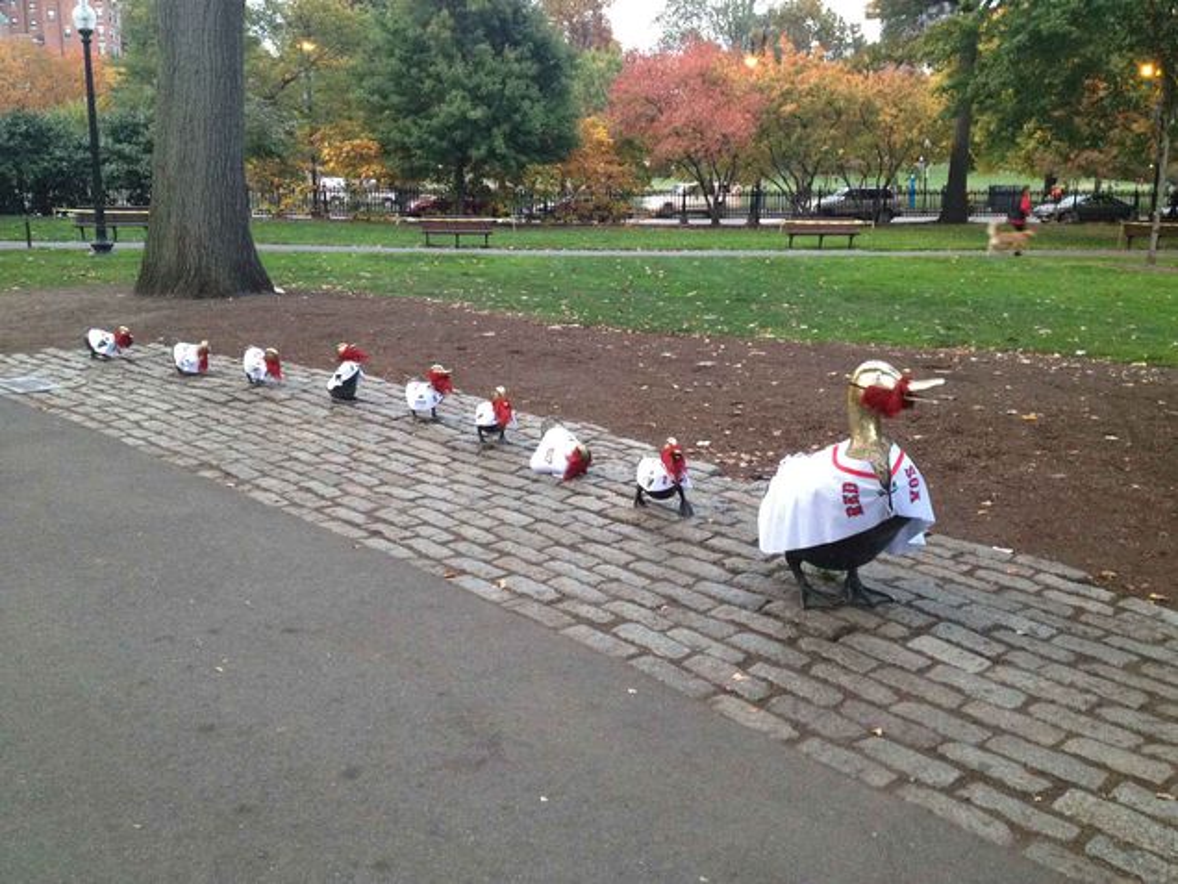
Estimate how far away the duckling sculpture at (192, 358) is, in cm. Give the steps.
Opposite edges: (171, 357), (209, 357)
Physical size ≈ 33.8 cm
Size in pixels = 209 − 171 = 38 px
Focal length ≈ 1080 px
Depth = focal length × physical size ÷ size in pixels = 1080 × 33.8 ÷ 38 = 960.6 cm
